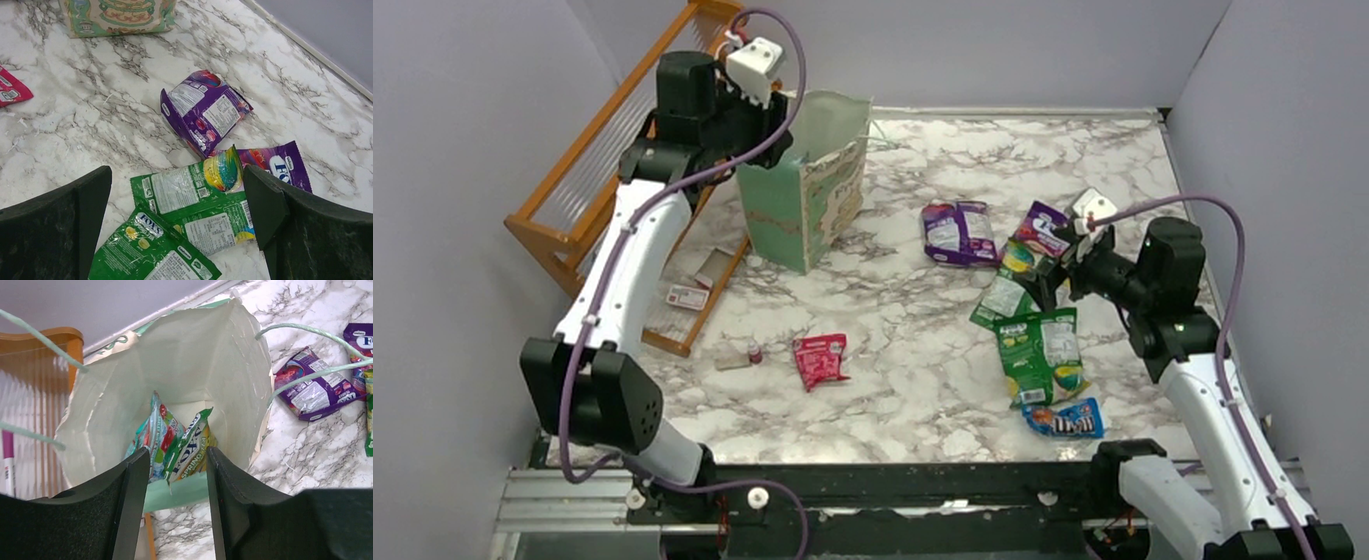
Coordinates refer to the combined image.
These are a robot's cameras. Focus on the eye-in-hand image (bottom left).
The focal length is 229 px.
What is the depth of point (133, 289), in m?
0.446
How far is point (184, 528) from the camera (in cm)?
40.3
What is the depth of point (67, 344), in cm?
32.7
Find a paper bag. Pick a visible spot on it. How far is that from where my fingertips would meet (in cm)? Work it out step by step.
Where the fingertips would meet: at (177, 451), depth: about 14.9 cm
Paper bag: at (193, 355), depth: about 30.4 cm
Forward = object depth - fingertip depth = 30.4 - 14.9 = 15.5 cm
Right of the fingertips: about 1.3 cm
Down from the fingertips: about -10.8 cm
Total distance = sqrt(forward^2 + right^2 + down^2) = sqrt(15.5^2 + 1.3^2 + (-10.8)^2) = 18.9 cm
